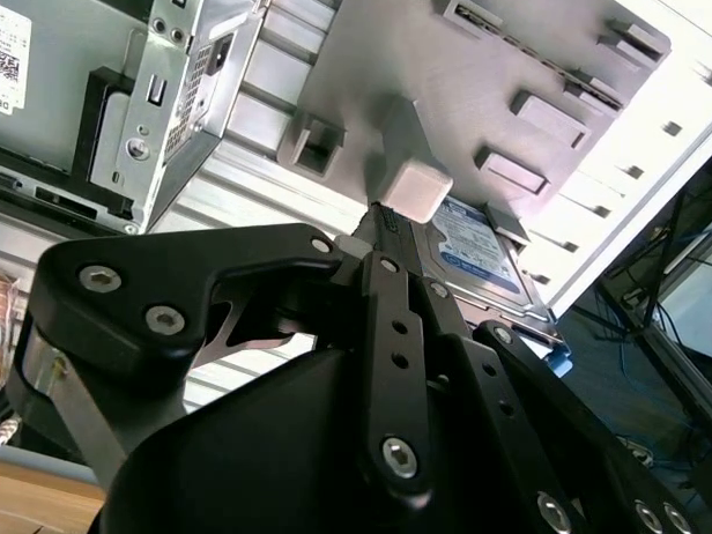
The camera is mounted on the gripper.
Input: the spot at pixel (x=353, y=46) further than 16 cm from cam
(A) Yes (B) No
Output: A
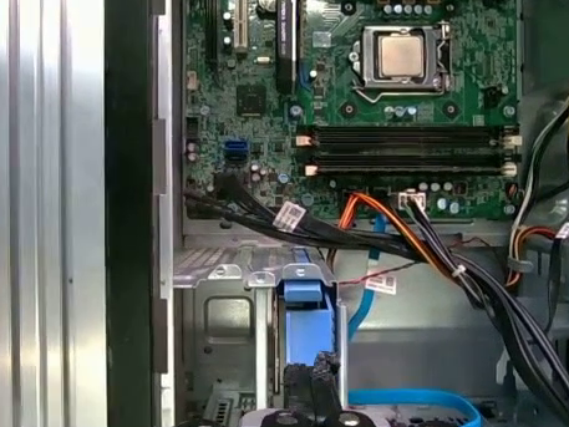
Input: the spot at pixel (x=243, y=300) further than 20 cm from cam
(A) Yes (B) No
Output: A
